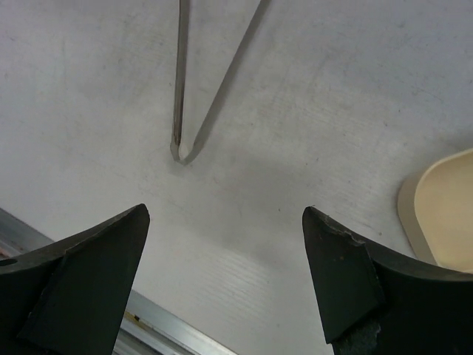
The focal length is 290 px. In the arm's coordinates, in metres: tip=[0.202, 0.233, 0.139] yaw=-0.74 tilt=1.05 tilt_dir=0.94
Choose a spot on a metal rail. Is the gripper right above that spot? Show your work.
Metal rail: pixel (156, 328)
Going straight down, the gripper lands at: (253, 220)
Error right in the picture ≈ -0.095 m
Error up in the picture ≈ -0.105 m
Picture right, in the arm's axes = (cos(yaw), sin(yaw)) = (cos(-0.74), sin(-0.74)) = (0.738, -0.674)
Picture up, in the arm's axes = (-sin(yaw), cos(yaw)) = (0.674, 0.738)
Move = error right · picture right + error up · picture up = -0.095 · (0.738, -0.674) + (-0.105) · (0.674, 0.738) = (-0.141, -0.013) m
New position = tip + move = (0.202, 0.233) + (-0.141, -0.013) = (0.061, 0.220) m
Length of the move = √((-0.141)² + (-0.013)²) = 0.142 m
Lined up (within 0.02 m)? 0.142 ≥ 0.02, so no
